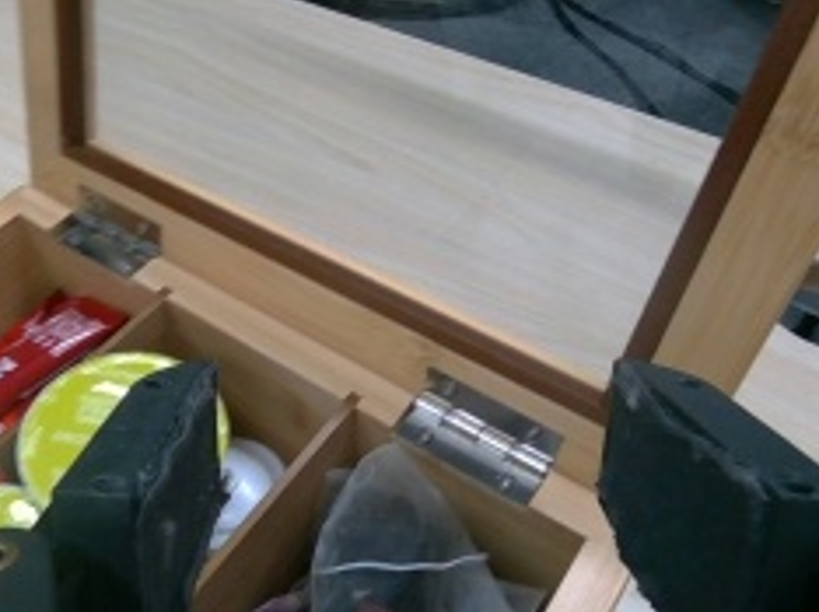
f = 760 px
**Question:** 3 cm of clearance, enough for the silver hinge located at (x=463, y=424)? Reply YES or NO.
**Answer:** YES

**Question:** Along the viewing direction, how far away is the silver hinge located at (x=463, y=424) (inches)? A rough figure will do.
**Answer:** About 8 in from the camera.

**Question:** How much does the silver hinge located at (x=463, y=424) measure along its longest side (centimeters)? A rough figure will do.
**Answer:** 4 cm, roughly.

